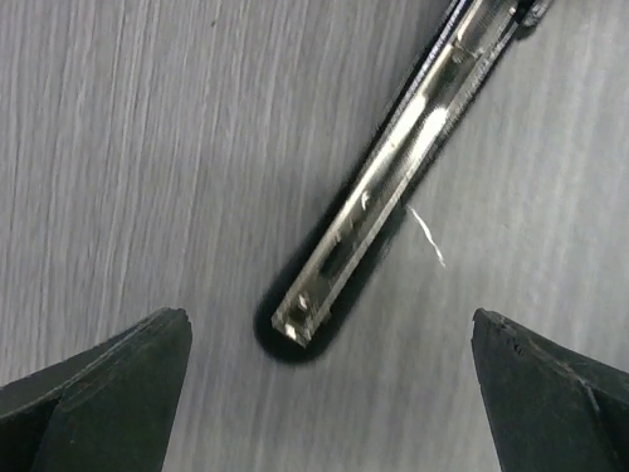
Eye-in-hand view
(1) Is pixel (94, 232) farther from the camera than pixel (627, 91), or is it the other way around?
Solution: pixel (94, 232)
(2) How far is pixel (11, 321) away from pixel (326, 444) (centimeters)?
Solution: 13.8 cm
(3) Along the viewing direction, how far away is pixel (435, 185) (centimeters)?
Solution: 18.0 cm
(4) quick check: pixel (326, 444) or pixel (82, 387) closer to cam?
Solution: pixel (82, 387)
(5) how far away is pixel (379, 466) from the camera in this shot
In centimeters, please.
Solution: 18.6 cm
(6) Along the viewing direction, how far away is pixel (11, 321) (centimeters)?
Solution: 20.6 cm
